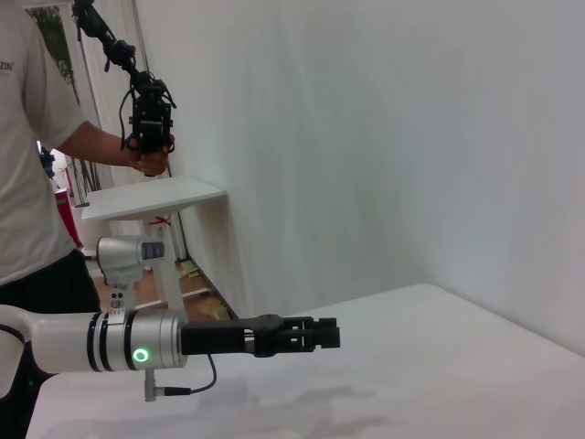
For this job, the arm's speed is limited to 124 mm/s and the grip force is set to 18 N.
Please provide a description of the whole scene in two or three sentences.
A white robotic arm with a glowing green ring and a black end tool reaches in from the left above a largely empty white surface. Behind it, a person whose head is out of view holds a black mechanical device near a small white table. A plain pale wall or partition fills most of the background.
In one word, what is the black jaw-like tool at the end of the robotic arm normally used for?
Gripping
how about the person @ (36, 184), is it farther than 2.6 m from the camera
no
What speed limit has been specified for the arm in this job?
124 mm/s
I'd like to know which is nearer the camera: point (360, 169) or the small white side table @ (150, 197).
point (360, 169)
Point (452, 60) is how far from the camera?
roughly 0.737 m
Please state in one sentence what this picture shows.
A white and black robotic arm extends over a white surface while a person in a pale T-shirt stands at the left holding a black device.
